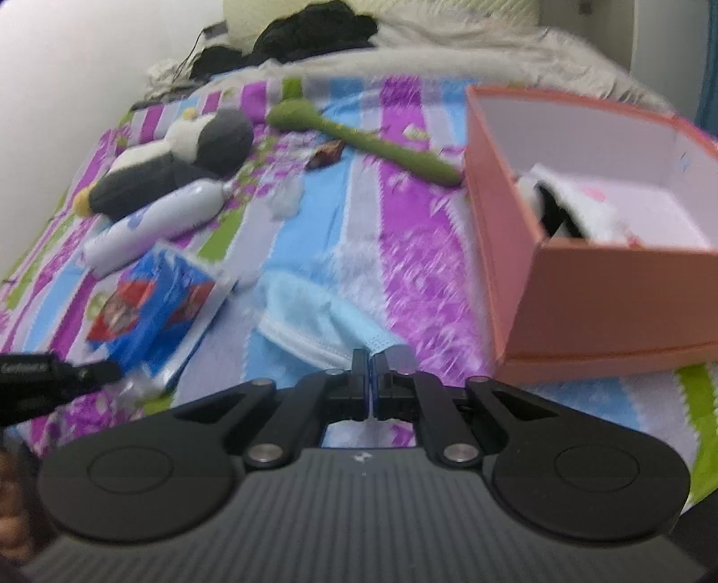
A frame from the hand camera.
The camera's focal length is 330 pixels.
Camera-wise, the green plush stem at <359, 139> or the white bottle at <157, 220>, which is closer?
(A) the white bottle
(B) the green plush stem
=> (A) the white bottle
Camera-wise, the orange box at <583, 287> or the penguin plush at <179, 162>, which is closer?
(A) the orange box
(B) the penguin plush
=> (A) the orange box
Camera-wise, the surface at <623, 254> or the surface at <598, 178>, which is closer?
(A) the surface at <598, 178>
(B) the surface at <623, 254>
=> (B) the surface at <623, 254>
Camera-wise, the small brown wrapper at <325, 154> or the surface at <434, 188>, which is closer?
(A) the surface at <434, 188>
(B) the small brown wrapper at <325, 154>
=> (A) the surface at <434, 188>
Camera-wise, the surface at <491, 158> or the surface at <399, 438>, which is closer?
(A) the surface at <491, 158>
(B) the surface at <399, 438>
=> (B) the surface at <399, 438>
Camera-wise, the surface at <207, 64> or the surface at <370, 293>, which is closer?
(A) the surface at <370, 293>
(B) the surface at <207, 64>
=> (A) the surface at <370, 293>
